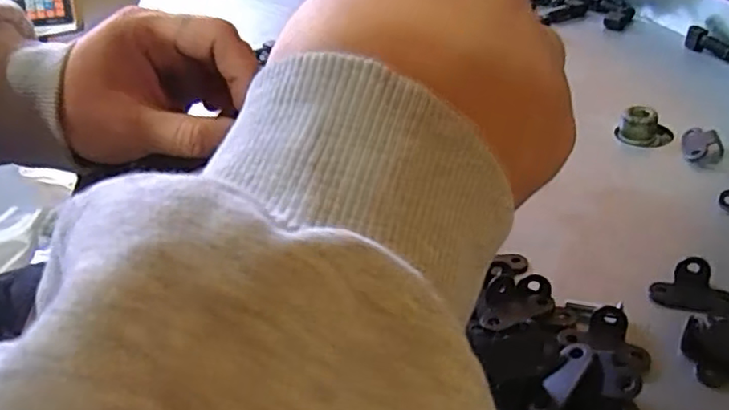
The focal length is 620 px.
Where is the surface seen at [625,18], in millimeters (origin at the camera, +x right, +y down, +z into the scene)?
(197, -140, 445)

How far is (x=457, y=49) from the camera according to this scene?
149 mm

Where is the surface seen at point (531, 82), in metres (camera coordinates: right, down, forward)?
(0.043, -0.032, 0.155)

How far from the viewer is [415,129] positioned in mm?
137

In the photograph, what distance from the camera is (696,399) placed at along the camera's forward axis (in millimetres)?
170

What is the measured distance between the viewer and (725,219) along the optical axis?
238 mm

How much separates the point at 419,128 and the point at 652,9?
0.401 metres

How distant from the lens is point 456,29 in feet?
0.487

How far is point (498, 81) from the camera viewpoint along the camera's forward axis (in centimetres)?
15.3

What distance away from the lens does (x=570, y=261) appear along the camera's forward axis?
232 millimetres

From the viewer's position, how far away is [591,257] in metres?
0.232

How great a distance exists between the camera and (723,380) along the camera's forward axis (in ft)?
0.565

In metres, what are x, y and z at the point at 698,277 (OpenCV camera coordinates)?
(0.122, 0.026, 0.207)
